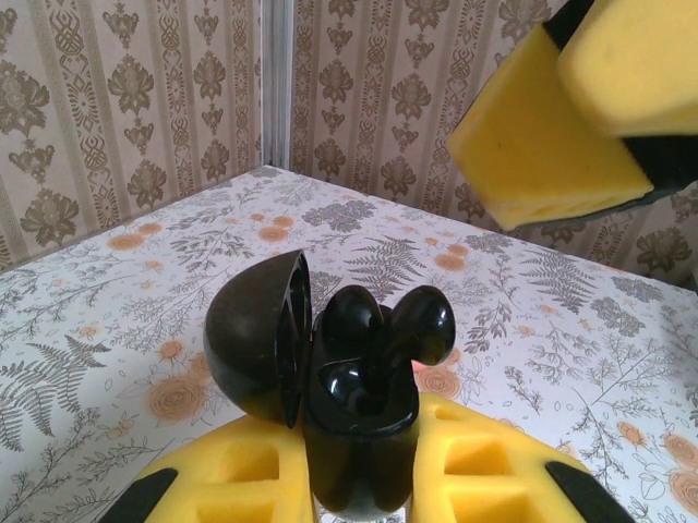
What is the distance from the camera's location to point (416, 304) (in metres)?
0.08

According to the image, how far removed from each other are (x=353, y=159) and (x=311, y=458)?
2.481ft

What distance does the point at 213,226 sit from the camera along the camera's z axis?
0.58 m

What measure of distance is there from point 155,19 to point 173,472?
0.65 metres

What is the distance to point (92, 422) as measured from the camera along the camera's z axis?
310mm

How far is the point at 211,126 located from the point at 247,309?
2.303 ft

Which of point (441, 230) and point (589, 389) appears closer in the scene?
point (589, 389)

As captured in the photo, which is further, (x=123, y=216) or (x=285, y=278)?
(x=123, y=216)

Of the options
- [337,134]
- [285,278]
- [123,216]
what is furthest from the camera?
[337,134]

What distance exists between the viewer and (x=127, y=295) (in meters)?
0.44

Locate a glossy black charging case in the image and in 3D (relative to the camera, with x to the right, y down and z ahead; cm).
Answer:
[354, 426], at (0.0, 2.6, 6.7)

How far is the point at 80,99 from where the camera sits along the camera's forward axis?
19.67 inches

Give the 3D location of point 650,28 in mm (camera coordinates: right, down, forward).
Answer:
(44, -34, 62)

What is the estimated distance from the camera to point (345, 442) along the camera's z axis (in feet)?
0.22

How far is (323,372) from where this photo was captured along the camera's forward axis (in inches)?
3.06

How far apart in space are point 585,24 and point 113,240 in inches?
22.29

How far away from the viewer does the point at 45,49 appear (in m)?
0.45

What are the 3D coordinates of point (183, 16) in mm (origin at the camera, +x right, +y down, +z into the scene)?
(-236, -343, 588)
